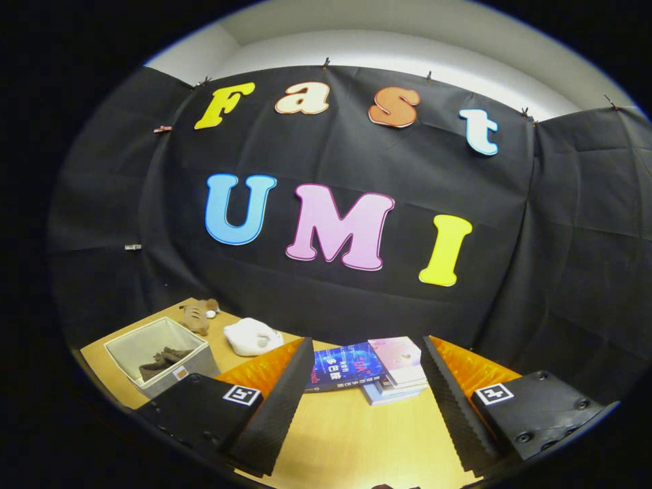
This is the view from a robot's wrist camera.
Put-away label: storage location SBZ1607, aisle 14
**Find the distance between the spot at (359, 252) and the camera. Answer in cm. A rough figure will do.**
81 cm

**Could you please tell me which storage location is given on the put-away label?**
The storage location is SBZ1607.

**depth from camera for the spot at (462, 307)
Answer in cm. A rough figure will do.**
78 cm

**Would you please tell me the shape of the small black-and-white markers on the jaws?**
They are square.

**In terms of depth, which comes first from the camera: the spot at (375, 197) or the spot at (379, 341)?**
the spot at (379, 341)

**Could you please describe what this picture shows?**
A fisheye view shows a two-jawed gripper over a wooden table with a grey bin, soft-looking items and books, in front of a black cloth backdrop with colourful letters spelling "Fast UMI".

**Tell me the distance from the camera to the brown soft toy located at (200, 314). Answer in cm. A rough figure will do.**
73 cm

